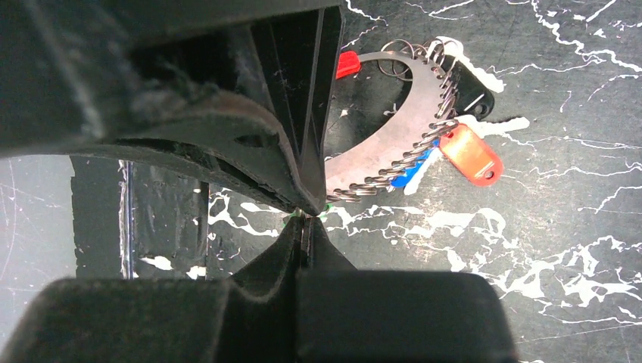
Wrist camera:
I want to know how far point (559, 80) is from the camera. 19.8 centimeters
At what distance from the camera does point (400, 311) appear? 3.1 centimeters
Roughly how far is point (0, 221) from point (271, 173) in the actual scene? 35.8 centimeters
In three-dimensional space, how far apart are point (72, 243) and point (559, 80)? 39.5 centimeters
